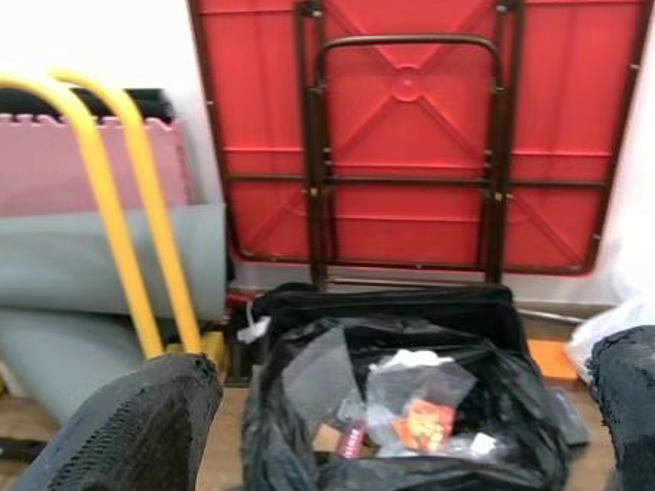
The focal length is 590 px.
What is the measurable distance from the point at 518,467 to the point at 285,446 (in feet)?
1.16

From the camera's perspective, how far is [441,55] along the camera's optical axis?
3.797ft

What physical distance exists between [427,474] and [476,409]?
0.21 meters

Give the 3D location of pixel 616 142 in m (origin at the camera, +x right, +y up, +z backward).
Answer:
(0.579, 0.206, -1.170)

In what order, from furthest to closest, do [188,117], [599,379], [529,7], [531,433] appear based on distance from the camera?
1. [188,117]
2. [529,7]
3. [531,433]
4. [599,379]

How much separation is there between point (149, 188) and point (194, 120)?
0.33 meters

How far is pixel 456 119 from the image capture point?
47.58 inches

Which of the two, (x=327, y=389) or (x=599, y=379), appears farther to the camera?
(x=327, y=389)

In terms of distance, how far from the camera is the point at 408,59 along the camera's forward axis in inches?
46.22

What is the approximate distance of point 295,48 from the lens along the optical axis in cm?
115.2

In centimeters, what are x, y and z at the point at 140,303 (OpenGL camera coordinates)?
(-37.9, -12.0, -120.5)

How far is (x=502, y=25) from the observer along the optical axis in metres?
1.09

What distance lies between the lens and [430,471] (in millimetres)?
857

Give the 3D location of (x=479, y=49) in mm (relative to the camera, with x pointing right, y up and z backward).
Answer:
(291, 373, -1136)

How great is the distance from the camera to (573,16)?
108.8 centimetres

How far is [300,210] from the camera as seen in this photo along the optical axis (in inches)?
54.17

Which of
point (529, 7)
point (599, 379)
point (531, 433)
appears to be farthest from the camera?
point (529, 7)

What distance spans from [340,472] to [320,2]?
85.2cm

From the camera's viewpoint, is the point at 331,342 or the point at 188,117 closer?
the point at 331,342

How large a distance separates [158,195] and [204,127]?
1.038ft

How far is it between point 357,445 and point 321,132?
63.1 centimetres

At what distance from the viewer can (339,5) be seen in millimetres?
1152

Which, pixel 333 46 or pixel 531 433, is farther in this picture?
pixel 333 46
